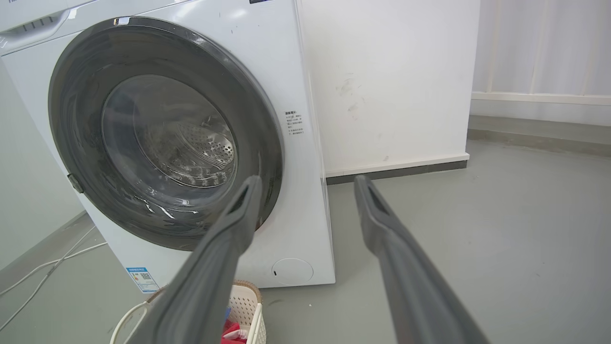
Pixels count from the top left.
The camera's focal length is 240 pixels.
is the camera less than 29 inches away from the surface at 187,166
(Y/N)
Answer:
Y
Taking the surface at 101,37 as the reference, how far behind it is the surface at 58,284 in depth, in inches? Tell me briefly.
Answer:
Roughly 19.9 inches farther from the camera.
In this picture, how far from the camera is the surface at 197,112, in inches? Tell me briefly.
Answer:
The camera is 19.2 inches from the surface at 197,112.
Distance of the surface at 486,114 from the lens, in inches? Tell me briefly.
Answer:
That's 55.7 inches.
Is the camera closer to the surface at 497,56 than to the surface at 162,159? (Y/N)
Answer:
N
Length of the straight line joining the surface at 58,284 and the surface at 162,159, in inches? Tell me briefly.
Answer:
I get 33.5 inches.
